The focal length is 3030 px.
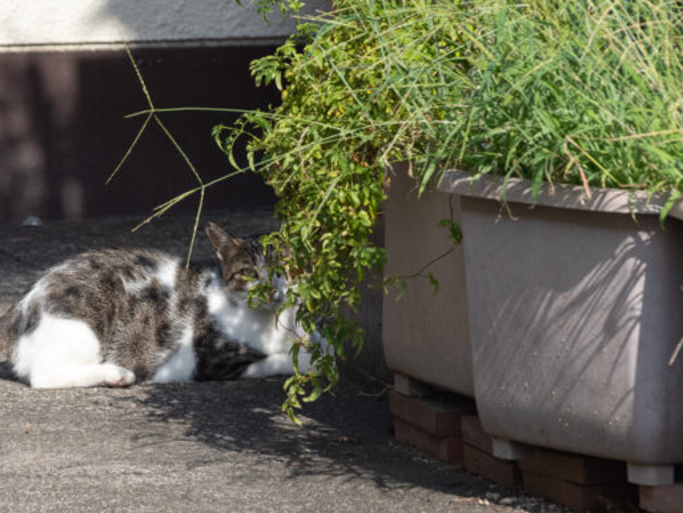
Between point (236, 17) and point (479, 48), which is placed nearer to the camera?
point (479, 48)

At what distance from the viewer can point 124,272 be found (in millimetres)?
10934

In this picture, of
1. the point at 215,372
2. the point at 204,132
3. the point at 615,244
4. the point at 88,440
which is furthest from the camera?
the point at 204,132

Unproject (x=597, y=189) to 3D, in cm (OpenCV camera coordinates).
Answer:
(57, -15, 678)

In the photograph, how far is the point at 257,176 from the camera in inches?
660

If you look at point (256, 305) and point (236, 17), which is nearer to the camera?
point (256, 305)

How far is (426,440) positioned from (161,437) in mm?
864

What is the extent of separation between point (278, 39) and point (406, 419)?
800 centimetres

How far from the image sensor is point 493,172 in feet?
24.2

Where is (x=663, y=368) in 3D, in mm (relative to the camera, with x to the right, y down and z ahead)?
(723, 251, 6800)

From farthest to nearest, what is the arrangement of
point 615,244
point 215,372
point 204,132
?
point 204,132 → point 215,372 → point 615,244

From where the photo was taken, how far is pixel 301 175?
8.01 metres

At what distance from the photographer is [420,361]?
8397mm

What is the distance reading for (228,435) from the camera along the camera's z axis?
9.11 metres

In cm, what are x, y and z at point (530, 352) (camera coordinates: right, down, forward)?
(45, 23, 719)

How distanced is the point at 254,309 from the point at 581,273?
152 inches

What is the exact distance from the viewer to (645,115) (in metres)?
6.91

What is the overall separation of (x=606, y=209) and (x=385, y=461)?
6.66ft

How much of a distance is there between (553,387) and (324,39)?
4.93 feet

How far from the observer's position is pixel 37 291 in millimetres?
10565

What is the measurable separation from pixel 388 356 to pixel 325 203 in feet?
3.08

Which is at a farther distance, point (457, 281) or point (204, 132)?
point (204, 132)

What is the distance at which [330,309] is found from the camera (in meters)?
8.51
